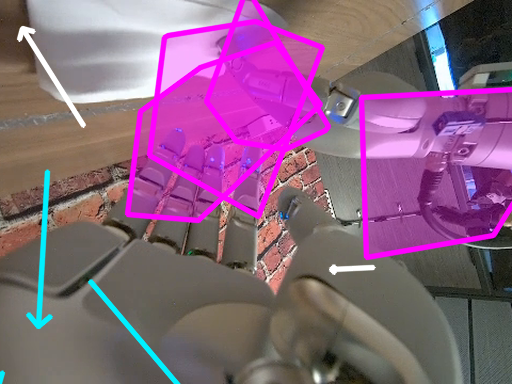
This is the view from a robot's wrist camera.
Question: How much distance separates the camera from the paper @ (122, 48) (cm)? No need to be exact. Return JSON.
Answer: {"answer_cm": 16}

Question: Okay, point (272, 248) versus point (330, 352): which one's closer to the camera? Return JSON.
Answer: {"answer": "point (330, 352)"}

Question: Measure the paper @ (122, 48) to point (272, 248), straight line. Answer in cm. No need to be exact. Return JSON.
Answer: {"answer_cm": 69}

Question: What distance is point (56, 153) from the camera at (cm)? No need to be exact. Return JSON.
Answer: {"answer_cm": 27}

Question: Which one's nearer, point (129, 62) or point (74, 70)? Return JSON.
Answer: {"answer": "point (74, 70)"}

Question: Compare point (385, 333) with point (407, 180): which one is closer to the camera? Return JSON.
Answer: {"answer": "point (385, 333)"}

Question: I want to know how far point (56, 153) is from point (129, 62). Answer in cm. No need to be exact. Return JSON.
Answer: {"answer_cm": 19}

